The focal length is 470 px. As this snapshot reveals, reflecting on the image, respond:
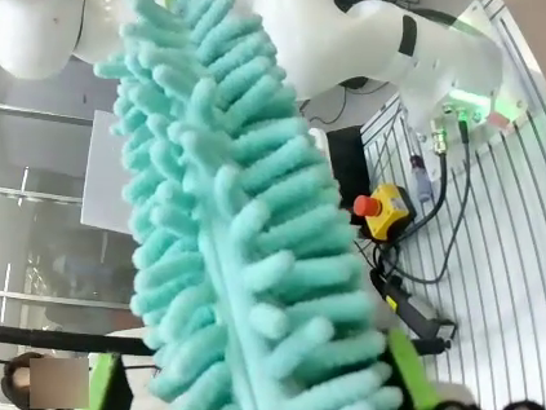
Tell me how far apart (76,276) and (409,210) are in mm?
2207

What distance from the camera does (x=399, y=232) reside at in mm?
847

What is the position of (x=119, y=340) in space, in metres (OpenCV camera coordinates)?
(-0.146, 0.131, 0.414)

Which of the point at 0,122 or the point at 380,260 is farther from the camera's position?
the point at 0,122

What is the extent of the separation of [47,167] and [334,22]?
262.6cm

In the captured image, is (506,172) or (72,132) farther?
(72,132)

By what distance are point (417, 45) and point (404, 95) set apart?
0.347ft

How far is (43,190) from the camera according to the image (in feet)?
8.549

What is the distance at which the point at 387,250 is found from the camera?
0.870 metres

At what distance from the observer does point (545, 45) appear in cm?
42.7

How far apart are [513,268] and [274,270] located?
23.67 inches

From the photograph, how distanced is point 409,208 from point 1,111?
281.2cm

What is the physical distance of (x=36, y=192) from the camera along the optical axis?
258.4cm

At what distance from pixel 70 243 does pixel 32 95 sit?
43.94 inches

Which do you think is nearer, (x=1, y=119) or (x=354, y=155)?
(x=354, y=155)

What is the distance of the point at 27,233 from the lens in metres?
2.460

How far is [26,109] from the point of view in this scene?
2.754m

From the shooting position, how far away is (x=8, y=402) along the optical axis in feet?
6.560

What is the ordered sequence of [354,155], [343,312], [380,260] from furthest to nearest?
[354,155] → [380,260] → [343,312]

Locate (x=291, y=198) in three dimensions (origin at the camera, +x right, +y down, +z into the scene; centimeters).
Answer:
(0.5, -0.2, 13.3)

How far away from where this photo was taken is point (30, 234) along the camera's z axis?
8.100 ft

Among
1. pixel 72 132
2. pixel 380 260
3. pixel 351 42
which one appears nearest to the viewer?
pixel 351 42

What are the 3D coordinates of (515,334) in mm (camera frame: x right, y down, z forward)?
(346, 180, 578)
